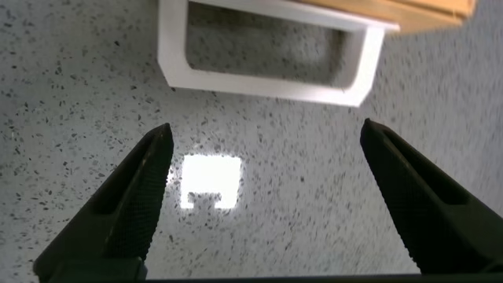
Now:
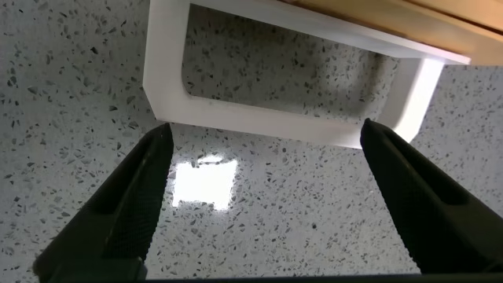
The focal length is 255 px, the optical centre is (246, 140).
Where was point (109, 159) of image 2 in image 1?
[132, 129]
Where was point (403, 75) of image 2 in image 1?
[355, 44]
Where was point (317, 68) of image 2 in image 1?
[291, 46]
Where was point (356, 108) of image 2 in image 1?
[327, 77]
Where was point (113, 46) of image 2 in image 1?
[131, 39]
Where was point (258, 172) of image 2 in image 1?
[251, 134]
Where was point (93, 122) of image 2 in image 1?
[119, 99]
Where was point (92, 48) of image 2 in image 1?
[115, 41]
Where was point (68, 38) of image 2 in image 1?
[98, 35]
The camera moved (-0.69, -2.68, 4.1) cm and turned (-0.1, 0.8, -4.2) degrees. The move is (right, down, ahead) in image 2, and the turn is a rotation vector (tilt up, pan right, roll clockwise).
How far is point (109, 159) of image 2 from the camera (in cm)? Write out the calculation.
In image 1: (132, 129)
Lens distortion: small
Without the rotation = (132, 129) rotated by (0.1, -0.8, 4.2) degrees = (129, 120)
Parallax in y = 120 - 159 = -39 px
Pixels from centre = 120 - 140 = -20 px
Depth = (focal length * move down - pixels from centre * move ahead) / parallax = (255 * (-2.68) - (-20) * 4.1) / (-39) = (-683.4 - (-82)) / (-39) = -601.4 / (-39) = 15.4 cm
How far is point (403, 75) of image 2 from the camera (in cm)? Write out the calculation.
In image 1: (355, 44)
Lens distortion: small
Without the rotation = (355, 44) rotated by (0.1, -0.8, 4.2) degrees = (358, 52)
Parallax in x = 358 - 403 = -45 px
Pixels from centre = 358 - 246 = 112 px
Depth = (focal length * move right - pixels from centre * move ahead) / parallax = (255 * (-0.69) - 112 * 4.1) / (-45) = (-175.95 - 459.2) / (-45) = -635.15 / (-45) = 14.1 cm
